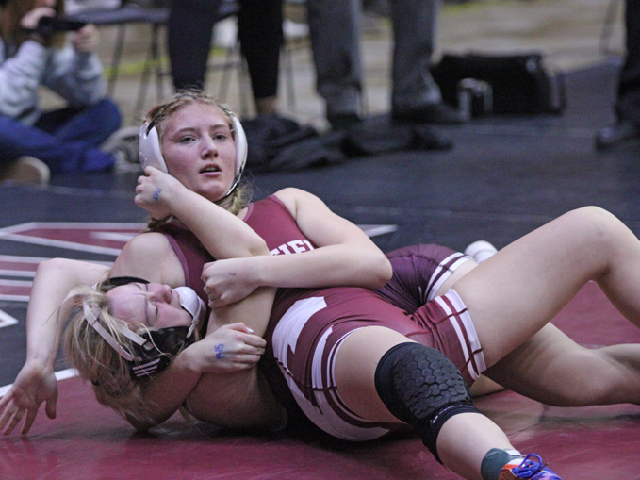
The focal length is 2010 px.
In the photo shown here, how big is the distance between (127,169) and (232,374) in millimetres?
6970

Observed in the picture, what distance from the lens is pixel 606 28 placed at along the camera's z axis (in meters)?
20.9

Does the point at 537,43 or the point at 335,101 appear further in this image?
the point at 537,43

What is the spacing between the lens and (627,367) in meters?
4.09

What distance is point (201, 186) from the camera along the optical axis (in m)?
4.15

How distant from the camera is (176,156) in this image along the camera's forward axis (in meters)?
4.15

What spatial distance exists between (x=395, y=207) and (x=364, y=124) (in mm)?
3629

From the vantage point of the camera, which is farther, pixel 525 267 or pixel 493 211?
pixel 493 211

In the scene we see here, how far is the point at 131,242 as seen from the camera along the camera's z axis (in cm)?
413

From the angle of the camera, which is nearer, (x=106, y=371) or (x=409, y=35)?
(x=106, y=371)

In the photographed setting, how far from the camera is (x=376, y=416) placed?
357 cm

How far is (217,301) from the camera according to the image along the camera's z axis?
3.85m

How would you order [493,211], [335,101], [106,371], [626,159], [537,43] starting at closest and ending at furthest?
[106,371], [493,211], [626,159], [335,101], [537,43]

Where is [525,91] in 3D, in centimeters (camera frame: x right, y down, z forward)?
(137, -98, 1340)

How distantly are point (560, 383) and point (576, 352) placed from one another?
9 centimetres

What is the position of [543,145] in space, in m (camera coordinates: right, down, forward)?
(1.24, -0.52, 11.13)

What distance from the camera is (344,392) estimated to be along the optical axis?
3.56 m

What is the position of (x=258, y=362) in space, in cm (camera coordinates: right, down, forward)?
(-12, 25, 404)

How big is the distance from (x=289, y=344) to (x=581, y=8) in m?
28.0

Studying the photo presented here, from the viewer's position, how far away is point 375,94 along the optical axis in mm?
17221

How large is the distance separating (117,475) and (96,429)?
631mm

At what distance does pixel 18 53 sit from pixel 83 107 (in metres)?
0.89

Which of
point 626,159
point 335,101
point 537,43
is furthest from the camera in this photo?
point 537,43
